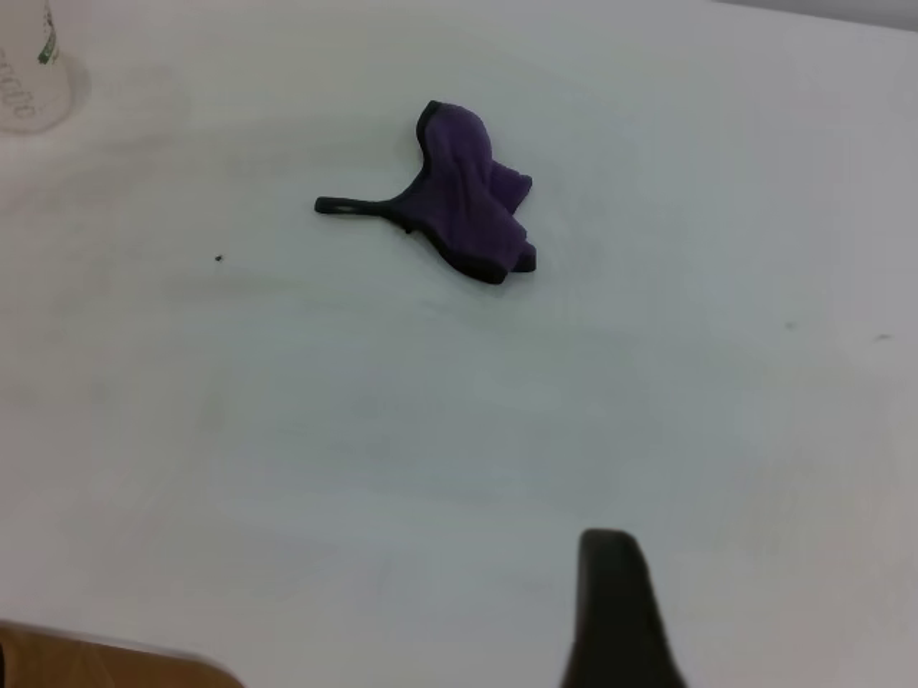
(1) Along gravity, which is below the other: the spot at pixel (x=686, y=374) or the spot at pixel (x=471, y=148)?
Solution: the spot at pixel (x=686, y=374)
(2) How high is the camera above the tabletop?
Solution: 466 millimeters
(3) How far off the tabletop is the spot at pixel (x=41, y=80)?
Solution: 38 millimeters
